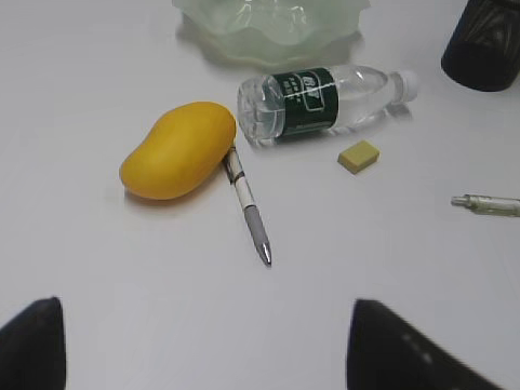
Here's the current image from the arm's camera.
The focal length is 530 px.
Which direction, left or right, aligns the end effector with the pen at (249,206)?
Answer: Right.
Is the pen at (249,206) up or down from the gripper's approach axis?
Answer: Down.
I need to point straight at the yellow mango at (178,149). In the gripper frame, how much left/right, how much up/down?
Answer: Left: 0.6 inches; down: 1.9 inches.
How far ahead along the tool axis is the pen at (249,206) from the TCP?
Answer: About 12.2 inches.
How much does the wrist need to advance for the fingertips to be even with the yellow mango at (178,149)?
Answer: About 12.3 inches.
